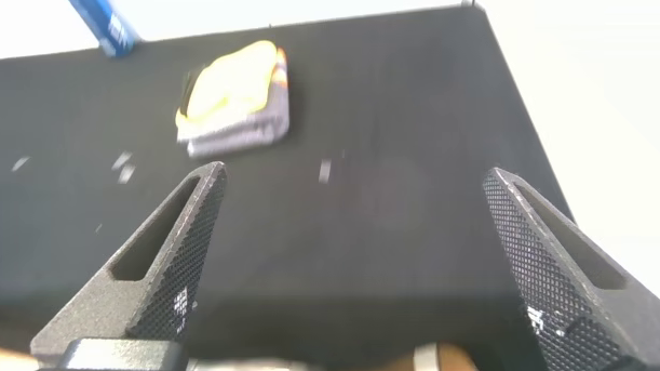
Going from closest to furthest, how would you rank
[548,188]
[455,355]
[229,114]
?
[455,355], [548,188], [229,114]

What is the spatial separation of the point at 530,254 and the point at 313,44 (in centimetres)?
67.9

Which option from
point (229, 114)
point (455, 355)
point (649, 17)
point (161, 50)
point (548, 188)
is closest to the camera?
point (455, 355)

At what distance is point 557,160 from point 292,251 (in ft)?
1.17

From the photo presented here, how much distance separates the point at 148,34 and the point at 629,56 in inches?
36.79

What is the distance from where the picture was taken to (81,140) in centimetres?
61.7

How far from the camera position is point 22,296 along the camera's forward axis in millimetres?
444

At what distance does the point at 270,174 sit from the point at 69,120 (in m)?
0.46

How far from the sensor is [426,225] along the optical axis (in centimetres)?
41.9

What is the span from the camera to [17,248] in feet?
1.60

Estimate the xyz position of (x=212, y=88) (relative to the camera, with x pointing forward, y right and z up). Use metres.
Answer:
(0.513, -0.173, 0.142)

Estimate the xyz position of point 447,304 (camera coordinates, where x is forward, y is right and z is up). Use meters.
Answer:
(0.364, 0.123, -0.124)

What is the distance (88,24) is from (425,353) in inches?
34.71

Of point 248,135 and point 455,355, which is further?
point 248,135

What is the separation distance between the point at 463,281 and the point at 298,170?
258 millimetres

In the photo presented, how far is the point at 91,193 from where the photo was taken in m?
0.53

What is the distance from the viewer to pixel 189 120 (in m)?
0.51

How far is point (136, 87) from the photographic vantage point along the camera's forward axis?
69.6 centimetres

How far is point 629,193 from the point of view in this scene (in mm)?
409

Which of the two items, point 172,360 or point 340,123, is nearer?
point 172,360

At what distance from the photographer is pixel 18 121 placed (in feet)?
2.24

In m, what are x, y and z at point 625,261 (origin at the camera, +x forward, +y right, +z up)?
(0.362, 0.306, -0.078)
